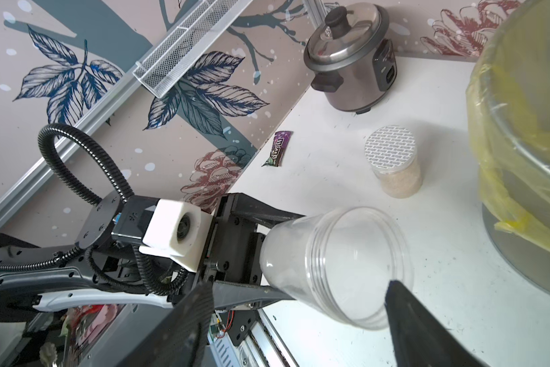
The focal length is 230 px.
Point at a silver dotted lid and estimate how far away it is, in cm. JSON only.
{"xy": [391, 146], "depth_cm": 38.5}
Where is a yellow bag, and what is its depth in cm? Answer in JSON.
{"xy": [545, 89], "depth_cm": 26.8}
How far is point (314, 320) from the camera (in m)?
0.422
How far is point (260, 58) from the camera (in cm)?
72.4
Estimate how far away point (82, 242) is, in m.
0.234
